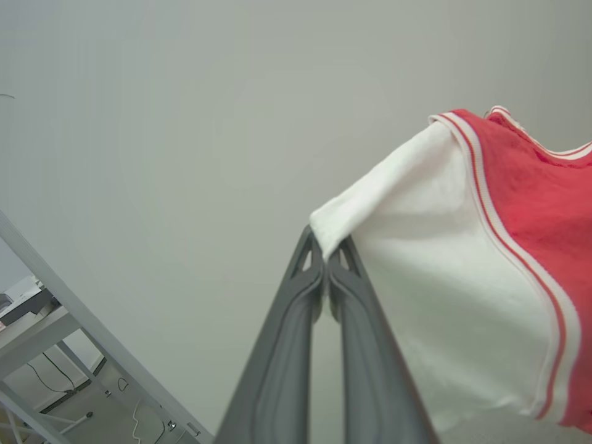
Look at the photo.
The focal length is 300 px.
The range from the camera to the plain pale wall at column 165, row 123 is 458 mm.
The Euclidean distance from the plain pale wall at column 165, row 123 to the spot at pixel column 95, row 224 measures 186 mm.
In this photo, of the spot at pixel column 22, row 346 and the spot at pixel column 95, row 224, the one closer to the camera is the spot at pixel column 95, row 224.
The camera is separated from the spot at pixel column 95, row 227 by 466 mm.
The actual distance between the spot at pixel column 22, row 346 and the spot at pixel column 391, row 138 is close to 869 mm.
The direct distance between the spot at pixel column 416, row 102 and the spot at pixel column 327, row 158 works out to 179 mm.
